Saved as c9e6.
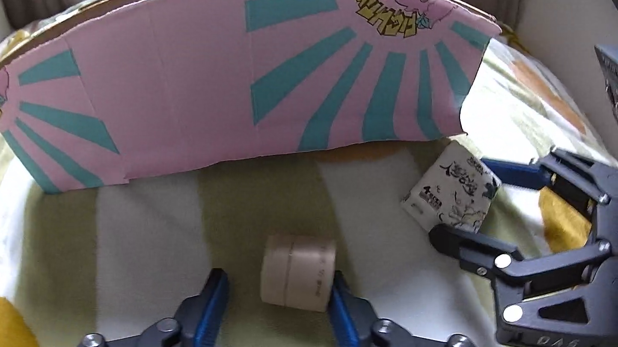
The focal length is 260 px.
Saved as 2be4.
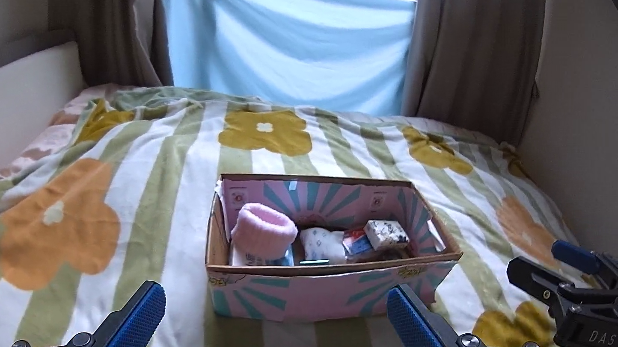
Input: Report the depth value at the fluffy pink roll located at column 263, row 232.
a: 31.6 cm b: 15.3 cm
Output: a: 31.6 cm
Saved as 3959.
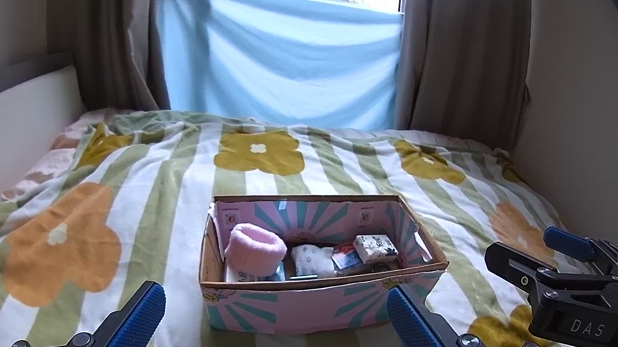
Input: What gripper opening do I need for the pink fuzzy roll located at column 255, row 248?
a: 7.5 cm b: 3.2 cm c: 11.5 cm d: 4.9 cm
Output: a: 7.5 cm
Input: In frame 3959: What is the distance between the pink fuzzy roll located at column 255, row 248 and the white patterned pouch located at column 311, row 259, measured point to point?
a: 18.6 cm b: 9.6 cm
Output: b: 9.6 cm
